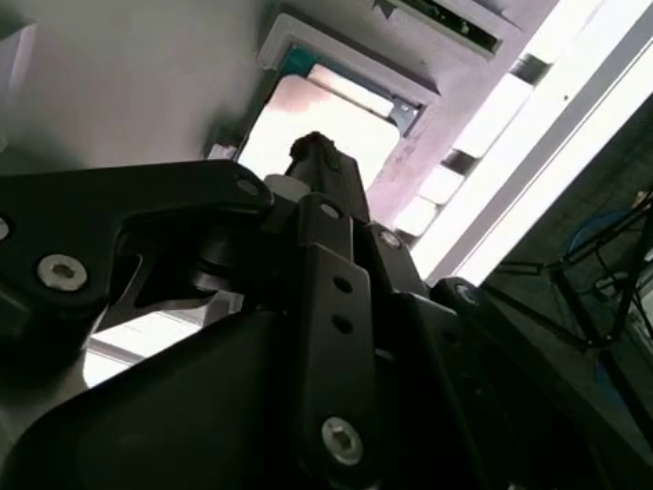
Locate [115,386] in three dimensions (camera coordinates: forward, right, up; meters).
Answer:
(0.068, -0.026, -0.018)

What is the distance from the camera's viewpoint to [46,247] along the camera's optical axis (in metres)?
0.075

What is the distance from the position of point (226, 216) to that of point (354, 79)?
80 millimetres

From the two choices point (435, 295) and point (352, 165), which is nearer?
point (435, 295)

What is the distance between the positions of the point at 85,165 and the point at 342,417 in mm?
161

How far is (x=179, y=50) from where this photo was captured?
6.71 inches

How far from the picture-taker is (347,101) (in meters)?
0.167

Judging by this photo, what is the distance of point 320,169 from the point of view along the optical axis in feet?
0.490

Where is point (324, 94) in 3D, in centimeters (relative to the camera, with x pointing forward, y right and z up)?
(16.6, -0.1, 4.6)

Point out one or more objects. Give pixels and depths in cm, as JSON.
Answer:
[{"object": "cpu", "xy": [329, 121], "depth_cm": 17.1}]

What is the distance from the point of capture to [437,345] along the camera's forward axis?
0.094 m

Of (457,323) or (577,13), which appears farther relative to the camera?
(577,13)

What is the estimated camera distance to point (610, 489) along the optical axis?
8.7 centimetres

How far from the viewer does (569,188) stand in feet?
3.931

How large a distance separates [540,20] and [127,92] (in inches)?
5.30

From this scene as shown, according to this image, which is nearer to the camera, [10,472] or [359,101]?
[10,472]

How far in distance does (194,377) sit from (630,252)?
1302 mm

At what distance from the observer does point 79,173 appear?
0.092 meters
